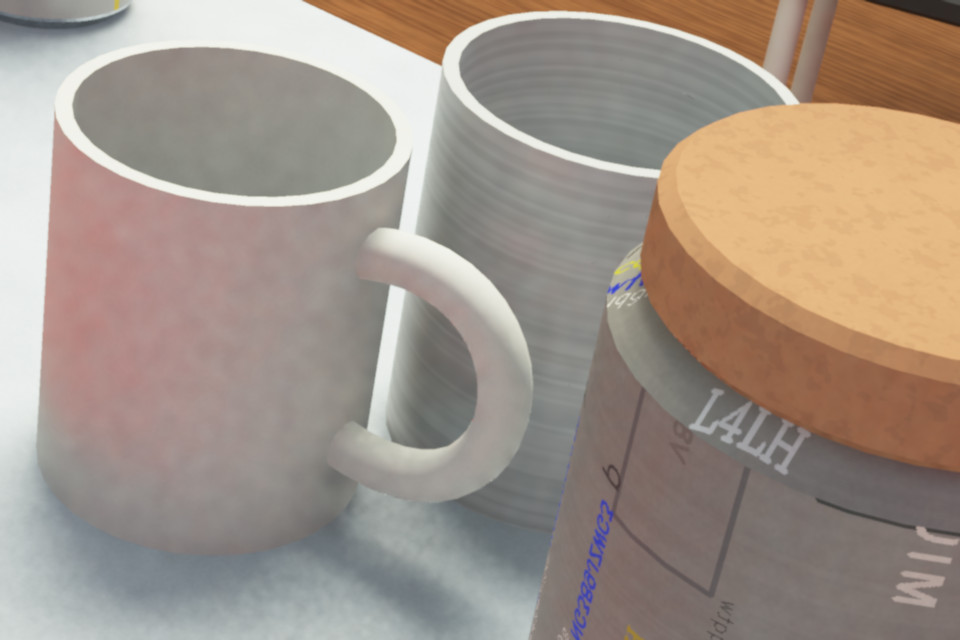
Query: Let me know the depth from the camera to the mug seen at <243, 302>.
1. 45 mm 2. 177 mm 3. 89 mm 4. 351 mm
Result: 4
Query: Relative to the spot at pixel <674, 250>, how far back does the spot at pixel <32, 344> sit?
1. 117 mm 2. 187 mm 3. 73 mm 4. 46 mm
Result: 2
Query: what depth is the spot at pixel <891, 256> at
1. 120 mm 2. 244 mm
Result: 2
